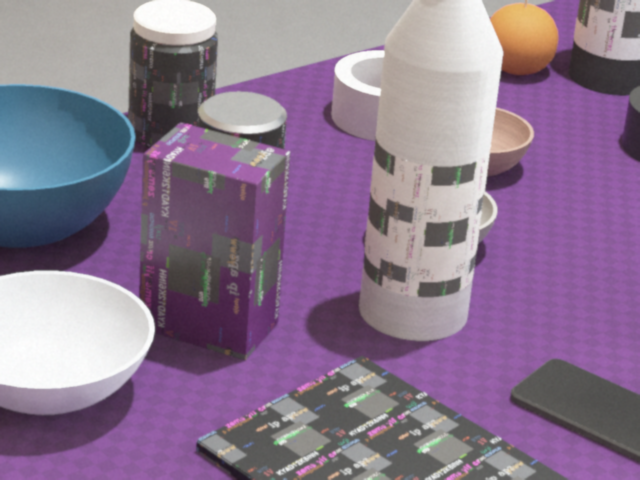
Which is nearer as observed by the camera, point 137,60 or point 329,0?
point 137,60

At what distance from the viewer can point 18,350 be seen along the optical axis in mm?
1371

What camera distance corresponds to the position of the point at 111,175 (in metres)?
1.473

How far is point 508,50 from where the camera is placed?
185.3 cm

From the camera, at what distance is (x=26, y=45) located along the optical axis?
399.4 centimetres

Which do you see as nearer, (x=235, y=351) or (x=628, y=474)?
(x=628, y=474)

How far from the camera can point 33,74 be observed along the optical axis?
3.869 m

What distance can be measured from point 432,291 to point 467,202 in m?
0.078

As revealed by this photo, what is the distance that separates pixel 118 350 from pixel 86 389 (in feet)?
0.315

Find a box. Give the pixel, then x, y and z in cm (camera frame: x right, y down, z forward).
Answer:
(213,238), at (-7.9, -0.1, 135.3)

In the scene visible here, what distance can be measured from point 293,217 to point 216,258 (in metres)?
0.242

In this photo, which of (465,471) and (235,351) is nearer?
(465,471)

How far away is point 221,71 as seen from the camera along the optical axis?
395.1 cm

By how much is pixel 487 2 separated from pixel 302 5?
0.458 m

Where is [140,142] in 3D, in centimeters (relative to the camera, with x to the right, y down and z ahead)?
(-16.6, -9.0, 168.3)

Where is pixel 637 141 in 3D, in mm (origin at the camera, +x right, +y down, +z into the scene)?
(302, -94, 1732)

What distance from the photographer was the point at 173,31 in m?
1.622

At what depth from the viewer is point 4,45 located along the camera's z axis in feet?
13.077

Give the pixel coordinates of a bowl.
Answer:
(67, 340)
